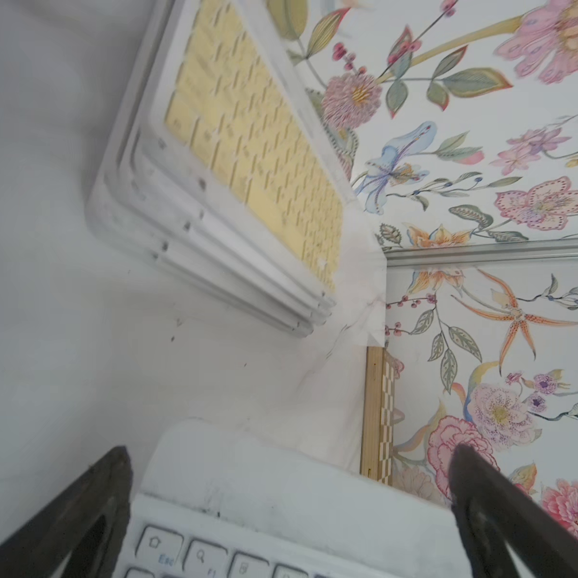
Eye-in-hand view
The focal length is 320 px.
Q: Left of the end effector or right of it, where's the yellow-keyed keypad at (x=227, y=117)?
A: The yellow-keyed keypad at (x=227, y=117) lies to the gripper's left.
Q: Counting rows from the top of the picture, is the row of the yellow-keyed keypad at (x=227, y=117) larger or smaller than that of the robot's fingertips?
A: The row number is smaller for the yellow-keyed keypad at (x=227, y=117).
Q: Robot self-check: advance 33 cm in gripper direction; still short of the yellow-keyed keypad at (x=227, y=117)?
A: No
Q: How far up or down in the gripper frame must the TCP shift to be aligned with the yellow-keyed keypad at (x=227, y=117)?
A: In the wrist camera image, the vertical offset of the yellow-keyed keypad at (x=227, y=117) from the gripper's pointing line is 8.3 cm up.
